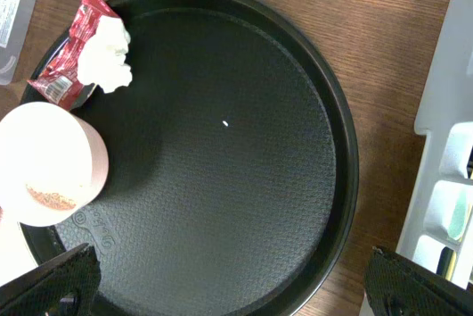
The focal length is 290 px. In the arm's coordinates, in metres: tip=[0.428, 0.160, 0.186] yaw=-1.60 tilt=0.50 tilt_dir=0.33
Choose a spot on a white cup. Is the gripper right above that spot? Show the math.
White cup: at (47, 170)
Where the gripper would land: (268, 197)
Gap right in the picture ~ -0.240 m
Gap up in the picture ~ 0.023 m
Picture right, in the arm's axes = (cos(yaw), sin(yaw)) = (cos(-1.60), sin(-1.60)) = (-0.029, -1.000)
Picture up, in the arm's axes = (-sin(yaw), cos(yaw)) = (1.000, -0.029)
Move = gap right * picture right + gap up * picture up = -0.240 * (-0.029, -1.000) + 0.023 * (1.000, -0.029) = (0.030, 0.239) m
Goal = tip + move = (0.428, 0.160) + (0.030, 0.239) = (0.458, 0.399) m
Distance to move = sqrt(0.030**2 + 0.239**2) = 0.241 m
Lined up (within 0.02 m)? 0.241 >= 0.02, so no
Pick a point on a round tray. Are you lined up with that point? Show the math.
Round tray: at (215, 222)
Where the gripper would land: (268, 197)
Gap right in the picture ~ -0.054 m
Gap up in the picture ~ -0.028 m
Picture right, in the arm's axes = (cos(yaw), sin(yaw)) = (cos(-1.60), sin(-1.60)) = (-0.029, -1.000)
Picture up, in the arm's axes = (-sin(yaw), cos(yaw)) = (1.000, -0.029)
Move = gap right * picture right + gap up * picture up = -0.054 * (-0.029, -1.000) + (-0.028) * (1.000, -0.029) = (-0.026, 0.055) m
Goal = tip + move = (0.428, 0.160) + (-0.026, 0.055) = (0.402, 0.215) m
Distance to move = sqrt((-0.026)**2 + 0.055**2) = 0.061 m
Lined up (within 0.02 m)? 0.061 >= 0.02, so no
